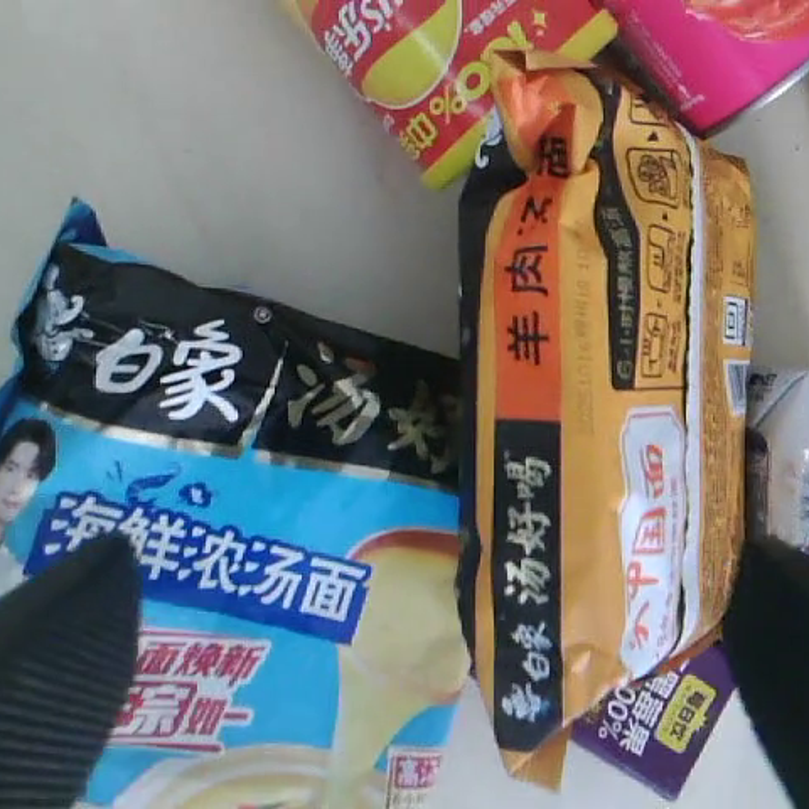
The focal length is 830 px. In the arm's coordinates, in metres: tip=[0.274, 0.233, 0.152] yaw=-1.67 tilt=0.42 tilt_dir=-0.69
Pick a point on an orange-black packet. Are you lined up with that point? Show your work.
Orange-black packet: at (605, 388)
Spot straight below the gripper: (342, 480)
Error right in the image ~ 0.051 m
Error up in the image ~ 0.027 m
Image right, in the arm's axes = (cos(yaw), sin(yaw)) = (cos(-1.67), sin(-1.67)) = (-0.099, -0.995)
Image up, in the arm's axes = (-sin(yaw), cos(yaw)) = (0.995, -0.099)
Move = error right * image right + error up * image up = 0.051 * (-0.099, -0.995) + 0.027 * (0.995, -0.099) = (0.022, -0.053) m
Target = tip + move = (0.274, 0.233) + (0.022, -0.053) = (0.296, 0.180) m
Distance to move = sqrt(0.022**2 + (-0.053)**2) = 0.057 m
Lined up (within 0.02 m)? 0.057 >= 0.02, so no
